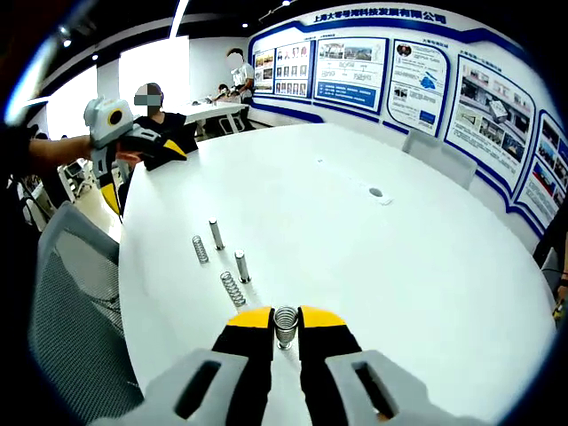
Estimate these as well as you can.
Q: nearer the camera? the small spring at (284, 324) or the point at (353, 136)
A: small spring at (284, 324)
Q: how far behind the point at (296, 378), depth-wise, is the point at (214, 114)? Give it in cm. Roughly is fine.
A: 169
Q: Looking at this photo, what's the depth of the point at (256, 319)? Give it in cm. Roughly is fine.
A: 8
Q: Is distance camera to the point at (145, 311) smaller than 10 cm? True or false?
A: False
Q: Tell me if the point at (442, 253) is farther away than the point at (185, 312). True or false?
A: True
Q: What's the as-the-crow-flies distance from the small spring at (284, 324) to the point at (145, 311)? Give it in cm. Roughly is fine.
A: 23
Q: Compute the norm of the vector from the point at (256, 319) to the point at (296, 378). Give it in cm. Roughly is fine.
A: 14
